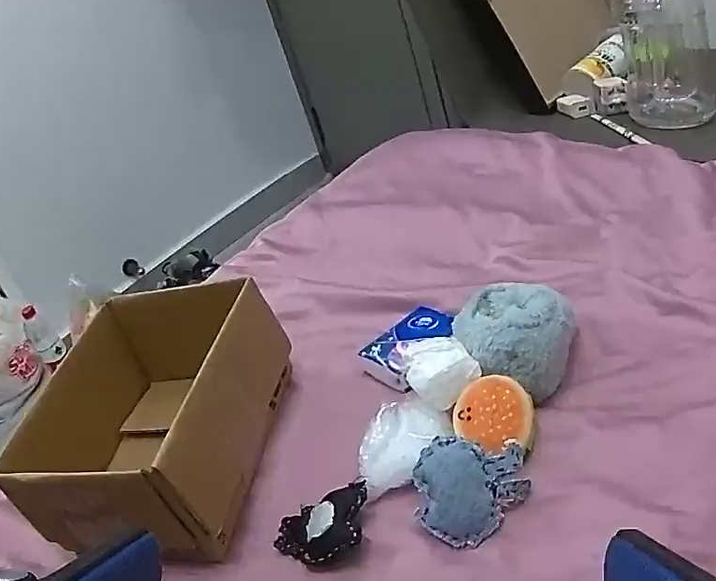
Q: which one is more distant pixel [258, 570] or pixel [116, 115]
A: pixel [116, 115]
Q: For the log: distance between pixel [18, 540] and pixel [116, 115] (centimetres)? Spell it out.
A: one hundred twenty-seven centimetres
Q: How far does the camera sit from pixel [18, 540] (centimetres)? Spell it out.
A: fifty centimetres
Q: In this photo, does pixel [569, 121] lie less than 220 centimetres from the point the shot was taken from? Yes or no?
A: yes
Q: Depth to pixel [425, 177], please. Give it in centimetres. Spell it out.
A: seventy-seven centimetres
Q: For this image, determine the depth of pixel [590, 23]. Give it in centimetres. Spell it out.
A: one hundred two centimetres
